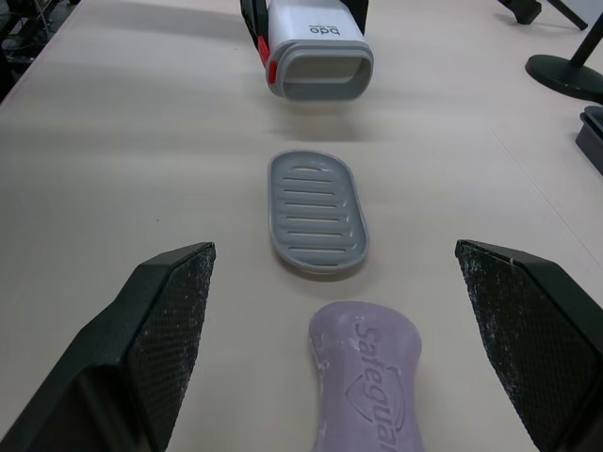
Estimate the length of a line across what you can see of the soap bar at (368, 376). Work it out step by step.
Actual size ≈ 4.1 cm
Edge pixels: (319, 378), (415, 375)
Size in pixels = √((415 − 319)² + (378 − 375)²) = 96 px
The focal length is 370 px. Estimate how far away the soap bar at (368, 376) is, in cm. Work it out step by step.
Distance = focal length × actual size / size in pixels = 370 × 4.1 / 96 = 15.8 cm
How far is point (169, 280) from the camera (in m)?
0.071
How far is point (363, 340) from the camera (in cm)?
15.6
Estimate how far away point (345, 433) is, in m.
0.132
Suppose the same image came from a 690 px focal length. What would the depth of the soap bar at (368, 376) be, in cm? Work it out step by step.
Distance = focal length × actual size / size in pixels = 690 × 4.1 / 96 = 29.5 cm
